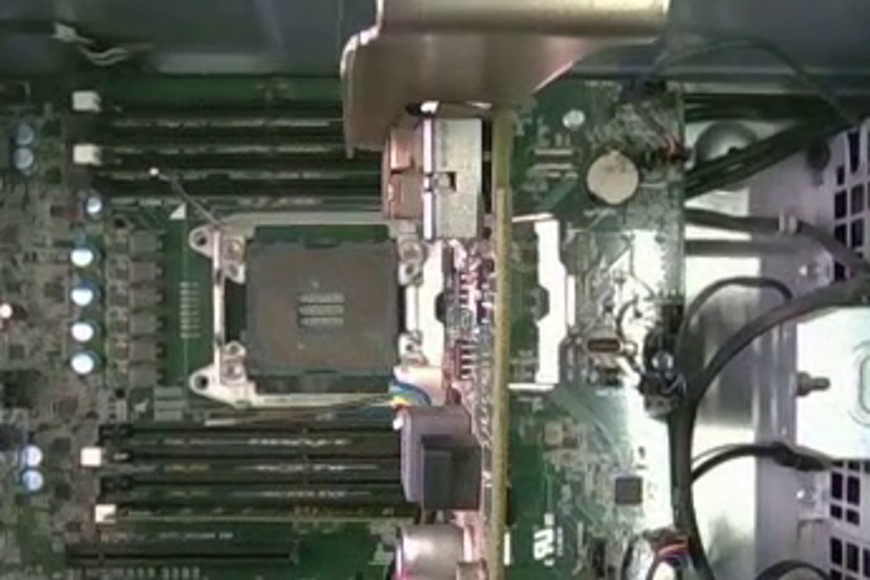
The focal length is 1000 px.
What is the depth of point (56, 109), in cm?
38.5
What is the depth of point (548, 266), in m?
0.34
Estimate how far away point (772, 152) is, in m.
0.40
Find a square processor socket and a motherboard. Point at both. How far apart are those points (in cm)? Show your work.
Square processor socket: at (324, 301), depth ≈ 38.7 cm
Motherboard: at (195, 334), depth ≈ 38.8 cm
Offset in the image plane ≈ 5.2 cm
Depth offset = 38.8 - 38.7 = 0.1 cm
Straight-line distance = √(offset in the image plane² + depth offset²) = √(5.2² + 0.1²) = 5.2 cm
